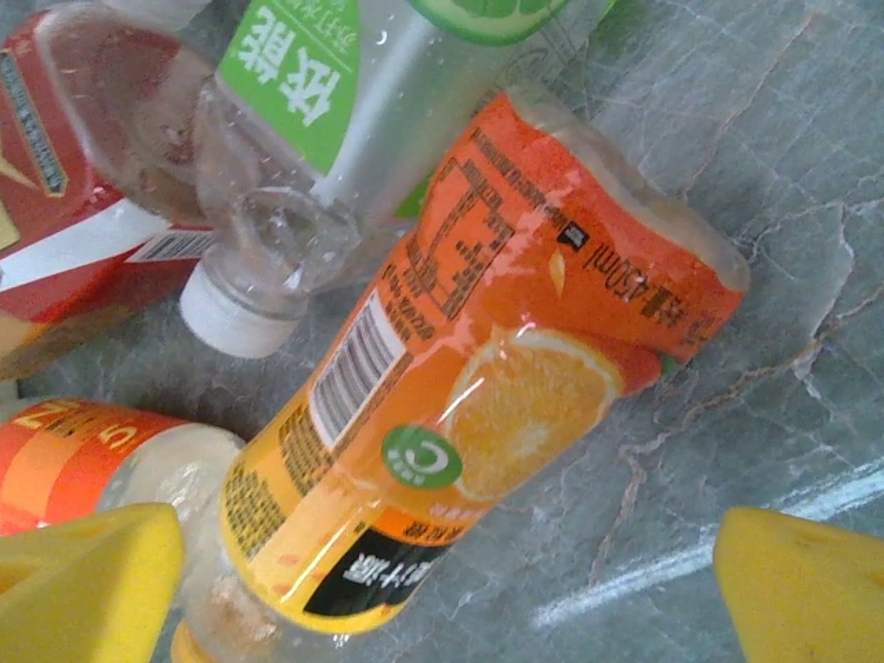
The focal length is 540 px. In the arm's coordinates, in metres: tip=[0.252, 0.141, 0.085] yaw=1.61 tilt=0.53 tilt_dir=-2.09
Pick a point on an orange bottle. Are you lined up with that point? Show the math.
Orange bottle: pixel (484, 401)
Spot straight below the gripper: (490, 484)
Offset right in the picture: about 0.001 m
Offset up in the picture: about 0.020 m
Picture right, in the arm's axes = (cos(yaw), sin(yaw)) = (cos(1.61), sin(1.61)) = (-0.039, 0.999)
Picture up, in the arm's axes = (-sin(yaw), cos(yaw)) = (-0.999, -0.039)
Move = offset right * picture right + offset up * picture up = 0.001 * (-0.039, 0.999) + 0.020 * (-0.999, -0.039) = (-0.020, 0.000) m
Goal = tip + move = (0.252, 0.141) + (-0.020, 0.000) = (0.232, 0.141) m
Distance to move = sqrt((-0.020)^2 + 0.000^2) = 0.02000 m
Lined up (within 0.02 m)? 0.02000 >= 0.02, so no
